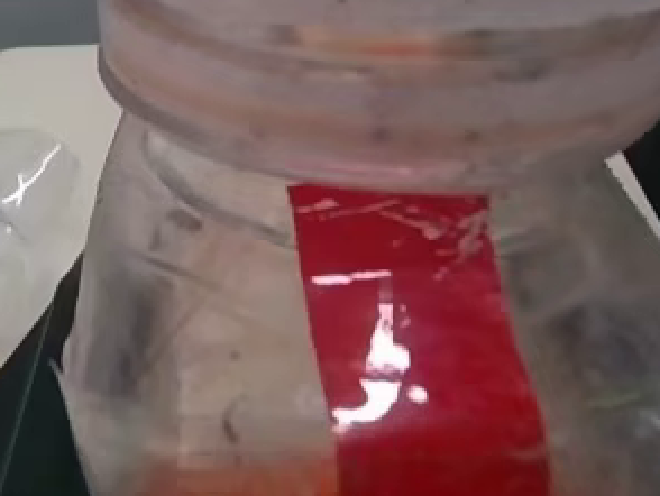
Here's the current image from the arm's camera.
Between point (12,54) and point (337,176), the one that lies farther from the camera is point (12,54).
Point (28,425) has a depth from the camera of 65mm.
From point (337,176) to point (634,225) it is 25mm.
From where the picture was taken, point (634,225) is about 70mm away.
